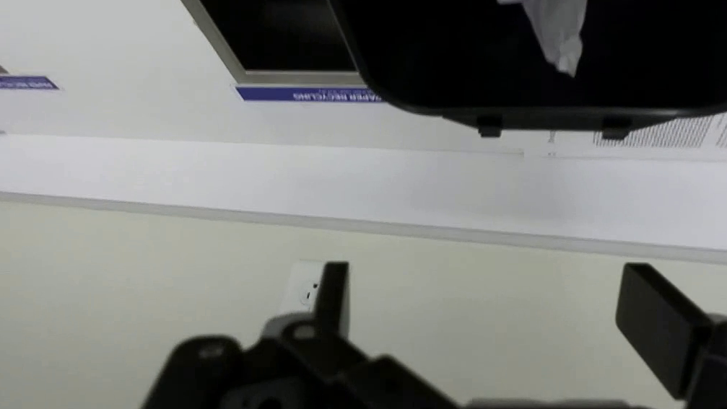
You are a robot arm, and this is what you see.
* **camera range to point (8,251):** 81.2 cm.
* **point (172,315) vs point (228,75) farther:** Point (172,315).
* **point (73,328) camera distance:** 71.7 cm.
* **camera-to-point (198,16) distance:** 50.9 cm.
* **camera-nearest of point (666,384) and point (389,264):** Point (666,384).
